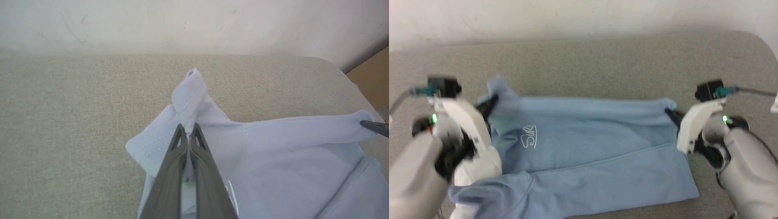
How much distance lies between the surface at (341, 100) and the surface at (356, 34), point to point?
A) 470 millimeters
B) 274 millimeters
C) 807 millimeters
A
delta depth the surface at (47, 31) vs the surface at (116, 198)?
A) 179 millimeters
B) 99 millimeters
A
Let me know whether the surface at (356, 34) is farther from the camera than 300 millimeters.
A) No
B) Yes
B
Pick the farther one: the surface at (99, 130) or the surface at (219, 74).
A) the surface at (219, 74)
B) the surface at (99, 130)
A
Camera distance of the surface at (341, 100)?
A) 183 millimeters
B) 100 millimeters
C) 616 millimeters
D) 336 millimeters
D
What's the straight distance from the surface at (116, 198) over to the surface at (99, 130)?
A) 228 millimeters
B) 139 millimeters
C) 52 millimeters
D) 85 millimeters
D
